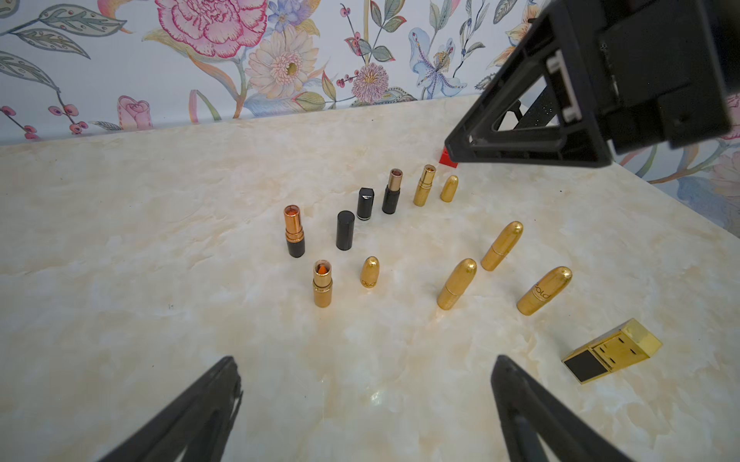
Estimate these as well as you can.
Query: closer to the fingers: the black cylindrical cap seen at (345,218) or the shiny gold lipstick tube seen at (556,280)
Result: The black cylindrical cap is closer.
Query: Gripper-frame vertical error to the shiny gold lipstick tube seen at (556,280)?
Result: The gripper should go 7.0 cm down.
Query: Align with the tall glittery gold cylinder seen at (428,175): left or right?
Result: Right!
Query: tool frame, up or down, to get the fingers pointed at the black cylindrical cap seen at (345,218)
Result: Shift down.
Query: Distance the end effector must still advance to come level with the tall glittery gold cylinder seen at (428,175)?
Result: About 28.5 cm.
